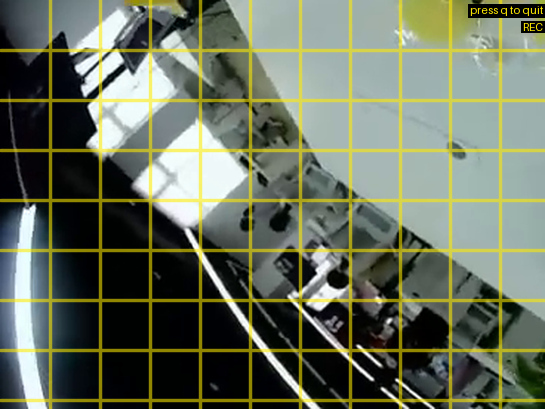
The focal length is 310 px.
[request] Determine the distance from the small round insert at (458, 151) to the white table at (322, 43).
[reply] 33.5cm
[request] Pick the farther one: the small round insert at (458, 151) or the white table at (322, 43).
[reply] the white table
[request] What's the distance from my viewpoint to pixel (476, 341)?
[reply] 227.2cm
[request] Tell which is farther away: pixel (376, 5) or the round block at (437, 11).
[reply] pixel (376, 5)
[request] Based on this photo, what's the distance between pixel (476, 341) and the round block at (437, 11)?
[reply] 303.3cm
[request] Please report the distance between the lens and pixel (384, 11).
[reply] 34.5cm
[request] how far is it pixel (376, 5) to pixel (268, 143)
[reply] 473.3cm
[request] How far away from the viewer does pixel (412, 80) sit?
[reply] 42.0cm
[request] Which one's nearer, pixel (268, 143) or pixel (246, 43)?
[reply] pixel (246, 43)
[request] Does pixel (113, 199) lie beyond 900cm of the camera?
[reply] nope
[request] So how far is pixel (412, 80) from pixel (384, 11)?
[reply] 12.4cm
